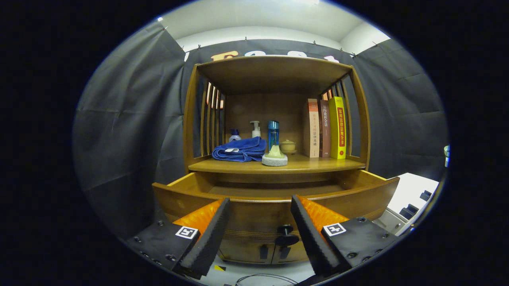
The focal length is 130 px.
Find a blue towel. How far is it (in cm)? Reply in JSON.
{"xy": [251, 146], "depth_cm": 46.8}
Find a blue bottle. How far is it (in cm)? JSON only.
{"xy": [272, 142], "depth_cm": 64.5}
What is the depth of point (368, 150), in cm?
29.3
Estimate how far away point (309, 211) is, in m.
0.105
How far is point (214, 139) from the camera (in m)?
0.582
